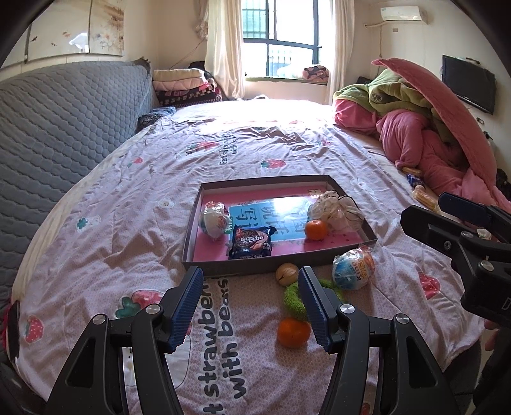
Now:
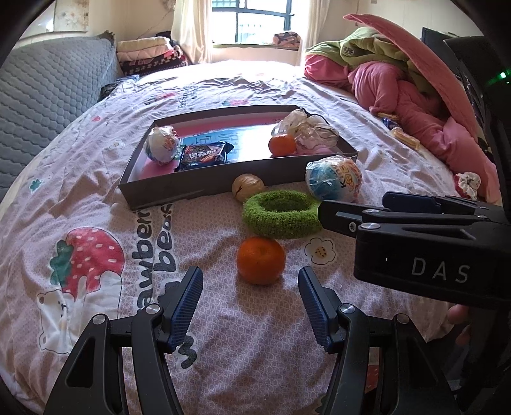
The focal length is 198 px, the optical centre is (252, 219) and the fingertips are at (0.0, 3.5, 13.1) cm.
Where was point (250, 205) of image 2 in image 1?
[290, 295]
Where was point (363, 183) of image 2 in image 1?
[378, 265]
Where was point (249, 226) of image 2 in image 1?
[288, 310]
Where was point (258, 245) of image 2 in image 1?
[293, 324]
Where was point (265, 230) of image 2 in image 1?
[299, 316]
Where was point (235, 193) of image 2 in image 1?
[278, 279]
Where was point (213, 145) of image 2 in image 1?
[260, 230]
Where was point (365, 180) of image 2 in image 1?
[380, 260]
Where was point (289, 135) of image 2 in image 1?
[322, 222]
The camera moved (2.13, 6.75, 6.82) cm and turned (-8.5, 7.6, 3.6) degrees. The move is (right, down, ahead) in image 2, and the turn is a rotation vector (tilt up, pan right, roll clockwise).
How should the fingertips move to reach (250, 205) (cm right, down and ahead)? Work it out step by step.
Match in image 1: (290, 295)
Lens distortion: too large to triangulate
Depth by eye ≈ 17.1 cm
Right of the camera = (x - centre x) × depth / focal length = (250 - 252) × 17.1 / 198 = -0.2 cm
Down from the camera = (y - centre y) × depth / focal length = (205 - 219) × 17.1 / 198 = -1.2 cm
Offset = (right, down, depth) - fingertips = (-0.2, -1.2, 17.1) - (0.0, 3.5, 13.1) = (-0.2, -4.7, 4.0) cm
Between the fingers? no
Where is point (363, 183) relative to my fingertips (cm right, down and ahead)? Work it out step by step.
Match in image 1: (378, 265)
Lens distortion: too large to triangulate
Depth by eye ≈ 23.4 cm
Right of the camera ≈ 15.0 cm
Down from the camera ≈ -4.8 cm
Offset = (right, down, depth) - fingertips = (15.0, -4.8, 23.4) - (0.0, 3.5, 13.1) = (15.0, -8.3, 10.3) cm
Between the fingers? no
